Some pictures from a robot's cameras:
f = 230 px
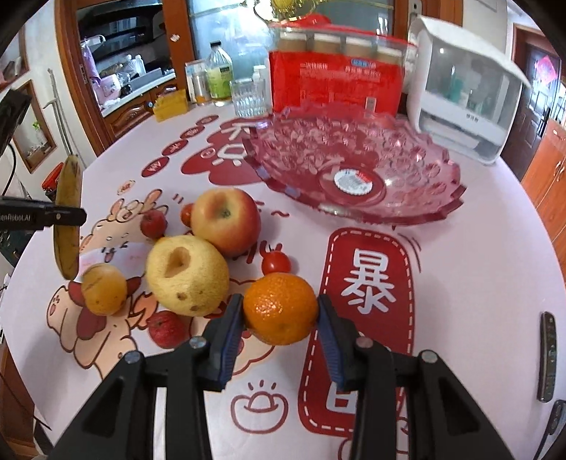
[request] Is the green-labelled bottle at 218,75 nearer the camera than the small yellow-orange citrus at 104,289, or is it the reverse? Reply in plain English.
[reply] The small yellow-orange citrus, it seems.
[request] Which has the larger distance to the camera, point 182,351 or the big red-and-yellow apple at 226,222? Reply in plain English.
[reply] The big red-and-yellow apple at 226,222 is more distant.
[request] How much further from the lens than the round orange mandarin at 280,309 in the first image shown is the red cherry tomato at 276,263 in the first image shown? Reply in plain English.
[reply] The red cherry tomato at 276,263 in the first image shown is farther by 0.10 m.
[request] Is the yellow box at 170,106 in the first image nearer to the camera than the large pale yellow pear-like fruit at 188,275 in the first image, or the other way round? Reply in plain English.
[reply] Looks like the large pale yellow pear-like fruit.
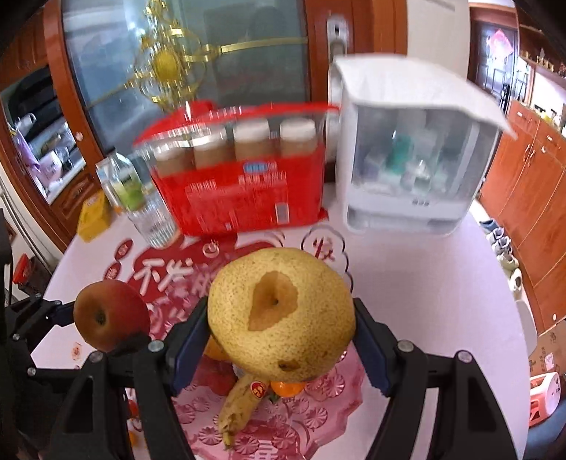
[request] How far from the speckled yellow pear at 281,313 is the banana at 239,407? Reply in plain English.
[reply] Somewhere around 0.19 m.
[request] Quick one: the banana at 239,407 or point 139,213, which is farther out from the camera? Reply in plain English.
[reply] Point 139,213, I'd say.
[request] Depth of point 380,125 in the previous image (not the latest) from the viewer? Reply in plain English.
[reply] About 0.32 m.
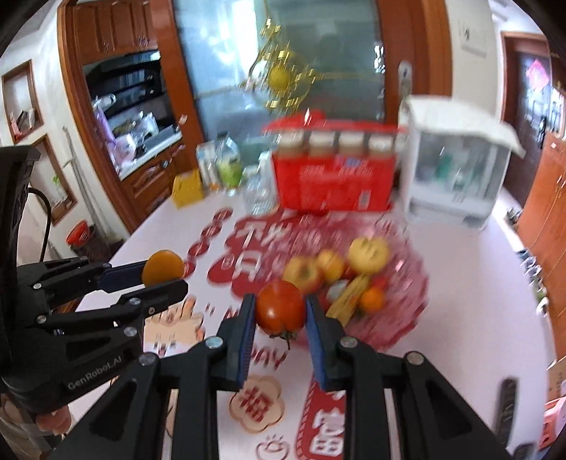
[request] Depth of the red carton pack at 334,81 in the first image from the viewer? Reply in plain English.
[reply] About 0.38 m.
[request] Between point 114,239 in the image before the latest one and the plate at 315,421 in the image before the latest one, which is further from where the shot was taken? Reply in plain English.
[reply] Point 114,239 in the image before the latest one is farther.
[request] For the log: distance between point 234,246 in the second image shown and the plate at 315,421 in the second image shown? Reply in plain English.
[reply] Roughly 0.32 m in a straight line.
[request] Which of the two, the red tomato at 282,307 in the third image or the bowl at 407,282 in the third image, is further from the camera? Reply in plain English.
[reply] The bowl is further.
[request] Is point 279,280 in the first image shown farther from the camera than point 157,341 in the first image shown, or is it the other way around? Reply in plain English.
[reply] Point 157,341 in the first image shown is the farther one.
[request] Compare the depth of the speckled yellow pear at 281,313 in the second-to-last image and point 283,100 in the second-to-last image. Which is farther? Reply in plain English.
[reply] Point 283,100 in the second-to-last image is more distant.
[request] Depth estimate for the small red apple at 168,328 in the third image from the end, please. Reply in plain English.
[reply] Approximately 0.15 m.
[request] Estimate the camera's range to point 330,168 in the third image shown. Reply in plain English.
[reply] Looks like 0.48 m.
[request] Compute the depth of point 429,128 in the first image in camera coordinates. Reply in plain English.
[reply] The depth is 0.39 m.
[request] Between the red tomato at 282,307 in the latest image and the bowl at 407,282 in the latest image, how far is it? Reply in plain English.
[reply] 0.30 m
